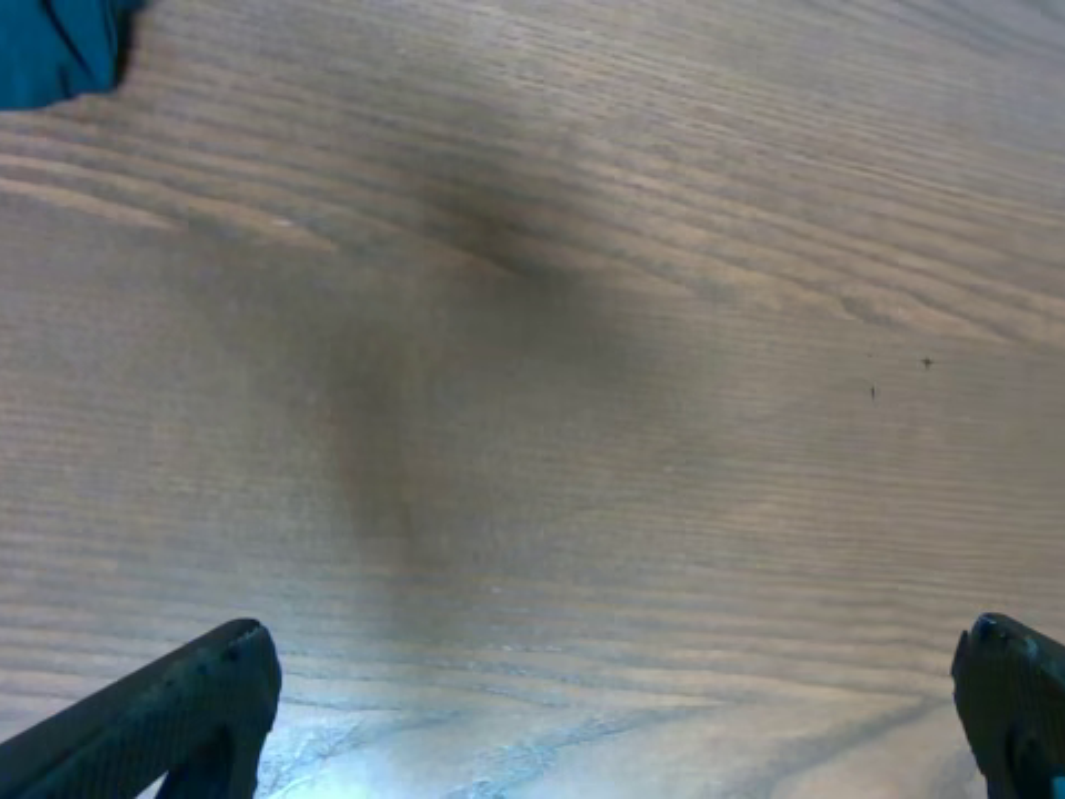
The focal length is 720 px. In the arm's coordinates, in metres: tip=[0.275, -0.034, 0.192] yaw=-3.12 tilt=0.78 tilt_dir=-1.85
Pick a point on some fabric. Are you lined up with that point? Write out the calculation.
Fabric: at (1, 54)
Where the gripper would land, going straight down: (467, 620)
Error right in the image ≈ -0.188 m
Error up in the image ≈ 0.201 m
Image right, in the arm's axes = (cos(yaw), sin(yaw)) = (cos(-3.12), sin(-3.12)) = (-1.000, -0.022)
Image up, in the arm's axes = (-sin(yaw), cos(yaw)) = (0.022, -1.000)
Move = error right * image right + error up * image up = -0.188 * (-1.000, -0.022) + 0.201 * (0.022, -1.000) = (0.192, -0.197) m
New position = tip + move = (0.275, -0.034) + (0.192, -0.197) = (0.467, -0.231) m
Distance to move = sqrt(0.192^2 + (-0.197)^2) = 0.275 m
Lined up (within 0.02 m)? 0.275 >= 0.02, so no
